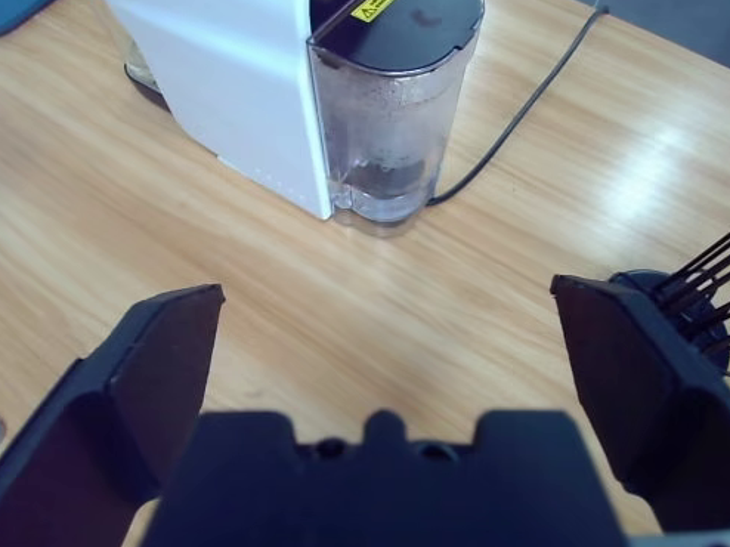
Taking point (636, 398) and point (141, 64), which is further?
point (141, 64)

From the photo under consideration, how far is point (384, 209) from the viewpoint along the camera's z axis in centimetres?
35.3

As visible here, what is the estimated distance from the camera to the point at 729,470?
62 mm

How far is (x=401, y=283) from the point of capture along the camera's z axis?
36.7 centimetres

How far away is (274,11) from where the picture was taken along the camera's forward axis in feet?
0.798

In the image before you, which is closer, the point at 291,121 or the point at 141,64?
the point at 291,121

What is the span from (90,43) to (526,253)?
1.666 feet

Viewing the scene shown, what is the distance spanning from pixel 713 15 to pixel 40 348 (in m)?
2.428

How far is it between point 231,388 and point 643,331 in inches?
11.75

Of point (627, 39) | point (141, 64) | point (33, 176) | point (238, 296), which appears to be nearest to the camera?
point (238, 296)

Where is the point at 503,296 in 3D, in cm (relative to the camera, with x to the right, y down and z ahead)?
(11.5, 1.9, 36.0)

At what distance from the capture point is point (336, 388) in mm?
325

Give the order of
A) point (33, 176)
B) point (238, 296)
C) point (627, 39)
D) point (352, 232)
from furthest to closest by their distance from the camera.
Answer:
1. point (627, 39)
2. point (33, 176)
3. point (352, 232)
4. point (238, 296)

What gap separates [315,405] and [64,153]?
342 millimetres

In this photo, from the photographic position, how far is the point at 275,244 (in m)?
0.384

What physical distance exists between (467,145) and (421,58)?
0.205 metres

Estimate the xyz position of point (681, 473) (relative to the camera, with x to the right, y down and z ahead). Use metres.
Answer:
(0.055, 0.035, 0.072)

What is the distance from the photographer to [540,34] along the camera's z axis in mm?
505

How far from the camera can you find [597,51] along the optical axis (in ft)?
1.621

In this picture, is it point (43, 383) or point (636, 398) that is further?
point (43, 383)

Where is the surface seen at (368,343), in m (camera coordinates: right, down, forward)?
(0.003, 0.055, 0.342)

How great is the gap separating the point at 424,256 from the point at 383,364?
103mm

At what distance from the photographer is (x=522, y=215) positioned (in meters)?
0.397
